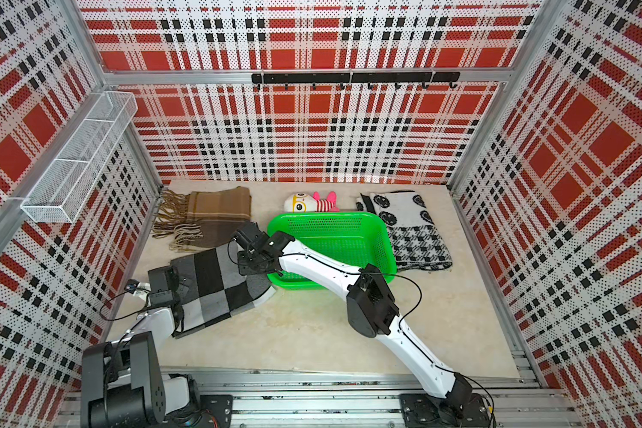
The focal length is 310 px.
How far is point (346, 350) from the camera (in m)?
0.848
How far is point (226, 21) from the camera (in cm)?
81.2
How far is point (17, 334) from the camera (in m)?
0.643
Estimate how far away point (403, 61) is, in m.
0.905
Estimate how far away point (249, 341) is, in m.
0.866
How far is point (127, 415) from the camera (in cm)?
41.5
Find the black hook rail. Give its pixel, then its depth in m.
(340, 78), 0.903 m
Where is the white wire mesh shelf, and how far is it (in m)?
(52, 198), 0.689 m
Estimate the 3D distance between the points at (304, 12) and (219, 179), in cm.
68.6
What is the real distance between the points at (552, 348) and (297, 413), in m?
0.678
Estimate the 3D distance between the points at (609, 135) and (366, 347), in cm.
74.4
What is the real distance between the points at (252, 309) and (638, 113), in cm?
97.0
